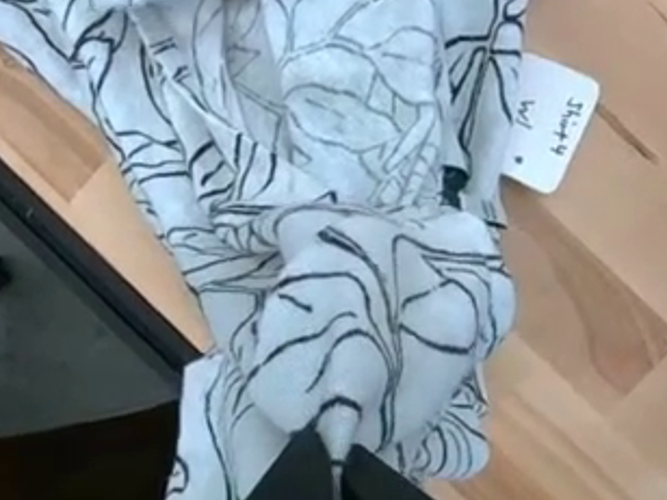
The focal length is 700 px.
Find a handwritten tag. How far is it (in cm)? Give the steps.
Location: (553, 107)
Endpoints: (522, 183), (565, 67)
Apparent span = √((565 − 522)² + (183 − 67)²) = 124 px
Physical span ≈ 4.7 cm
Distance from the camera = focal length × physical span ÷ apparent span = 700 × 4.7 ÷ 124 = 26.5 cm
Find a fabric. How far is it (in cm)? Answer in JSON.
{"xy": [293, 81], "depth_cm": 24.2}
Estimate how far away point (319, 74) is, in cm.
24.0
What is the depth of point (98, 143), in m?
0.300
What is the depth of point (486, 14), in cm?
24.7
